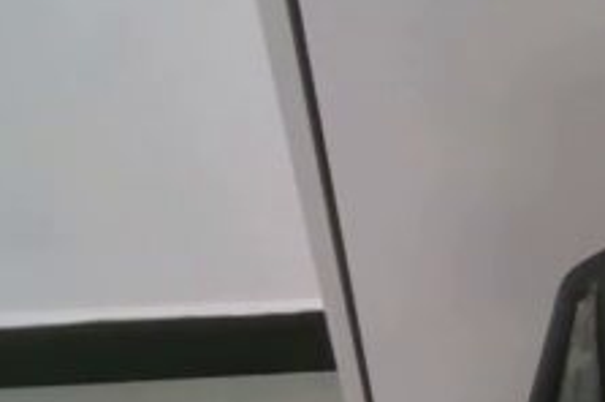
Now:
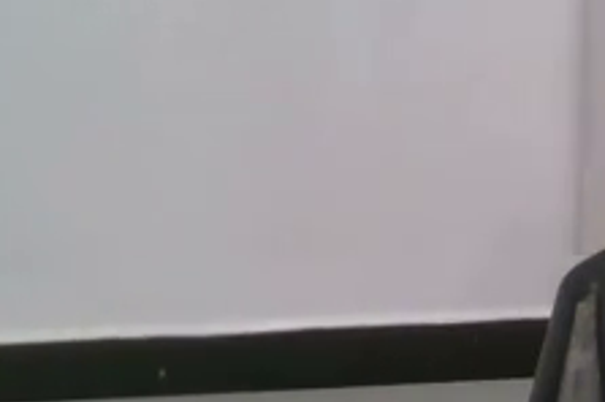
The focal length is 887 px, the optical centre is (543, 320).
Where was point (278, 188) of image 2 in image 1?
[2, 169]
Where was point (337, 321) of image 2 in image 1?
[108, 313]
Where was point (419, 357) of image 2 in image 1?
[208, 350]
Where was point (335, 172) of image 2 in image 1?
[65, 151]
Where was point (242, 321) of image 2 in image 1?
out of view
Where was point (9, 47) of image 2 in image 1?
out of view
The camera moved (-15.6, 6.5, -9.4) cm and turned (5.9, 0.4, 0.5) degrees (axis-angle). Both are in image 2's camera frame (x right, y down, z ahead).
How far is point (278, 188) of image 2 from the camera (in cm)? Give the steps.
Same point in image 1: (2, 169)
Lens distortion: small
With the camera's turn undone = (2, 169) rotated by (-5.9, -0.4, -0.5) degrees = (-1, 266)
Parallax in x = -1 - 278 = -279 px
Pixels from centre = -1 - 543 = -544 px
Depth = (focal length * move right - pixels from centre * move ahead) / parallax = (887 * (-15.6) - (-544) * (-9.4)) / (-279) = (-13837.2 - 5113.6) / (-279) = -18950.8 / (-279) = 67.9 cm
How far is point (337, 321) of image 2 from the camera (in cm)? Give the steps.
Same point in image 1: (108, 313)
Lens distortion: small
With the camera's turn undone = (108, 313) rotated by (-5.9, -0.4, -0.5) degrees = (99, 409)
Parallax in x = 99 - 337 = -238 px
Pixels from centre = 99 - 543 = -444 px
Depth = (focal length * move right - pixels from centre * move ahead) / parallax = (887 * (-15.6) - (-444) * (-9.4)) / (-238) = (-13837.2 - 4173.6) / (-238) = -18010.8 / (-238) = 75.7 cm
